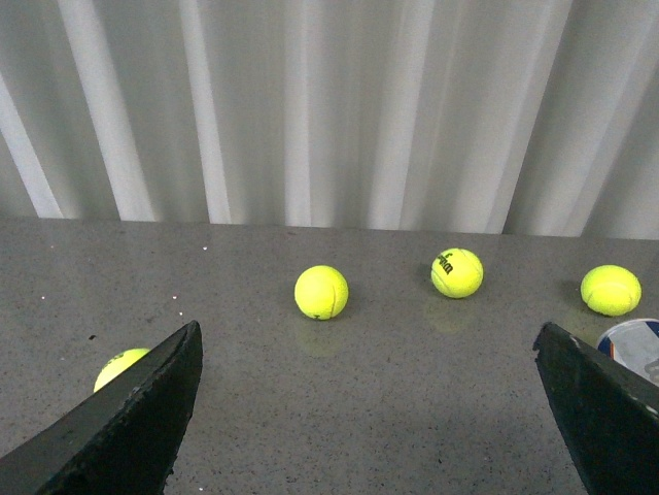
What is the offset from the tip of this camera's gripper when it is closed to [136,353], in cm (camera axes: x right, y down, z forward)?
(-18.9, 7.2, 28.1)

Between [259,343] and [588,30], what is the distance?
625mm

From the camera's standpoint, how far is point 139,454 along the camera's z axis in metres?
0.074

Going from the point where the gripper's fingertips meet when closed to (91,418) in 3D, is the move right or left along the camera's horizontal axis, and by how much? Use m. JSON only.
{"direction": "left", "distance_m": 0.048}

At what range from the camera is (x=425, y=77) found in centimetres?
59.9

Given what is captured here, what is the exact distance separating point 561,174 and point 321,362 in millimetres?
520

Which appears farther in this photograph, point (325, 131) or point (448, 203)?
point (448, 203)

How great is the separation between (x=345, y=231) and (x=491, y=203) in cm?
25.5

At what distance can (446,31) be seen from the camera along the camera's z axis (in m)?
0.571

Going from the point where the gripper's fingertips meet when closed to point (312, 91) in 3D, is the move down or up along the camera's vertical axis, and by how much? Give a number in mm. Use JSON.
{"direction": "up", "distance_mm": 260}

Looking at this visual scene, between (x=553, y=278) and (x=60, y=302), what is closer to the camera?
(x=60, y=302)

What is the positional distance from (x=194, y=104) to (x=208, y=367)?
1.310 feet

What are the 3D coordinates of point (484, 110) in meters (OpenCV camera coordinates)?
(0.243, -0.223, 0.639)

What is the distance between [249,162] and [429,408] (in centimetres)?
47.3

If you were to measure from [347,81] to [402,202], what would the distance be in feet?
0.711

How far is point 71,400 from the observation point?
1.330ft

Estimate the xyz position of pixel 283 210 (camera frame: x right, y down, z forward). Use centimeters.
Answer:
(-8.0, -7.6, 73.2)

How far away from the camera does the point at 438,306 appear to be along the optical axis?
1.837ft

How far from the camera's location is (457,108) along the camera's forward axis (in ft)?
2.104

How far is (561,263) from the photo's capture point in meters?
0.673

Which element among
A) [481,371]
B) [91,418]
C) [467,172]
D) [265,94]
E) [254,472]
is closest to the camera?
[91,418]

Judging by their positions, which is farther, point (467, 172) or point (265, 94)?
point (467, 172)

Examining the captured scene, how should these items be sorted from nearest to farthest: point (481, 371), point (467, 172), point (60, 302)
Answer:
point (481, 371)
point (60, 302)
point (467, 172)

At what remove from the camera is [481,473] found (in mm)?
360

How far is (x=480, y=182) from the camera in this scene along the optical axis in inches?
27.25

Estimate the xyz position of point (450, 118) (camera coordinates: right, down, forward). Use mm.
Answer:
(192, -214, 647)

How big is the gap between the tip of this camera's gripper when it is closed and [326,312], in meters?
0.404
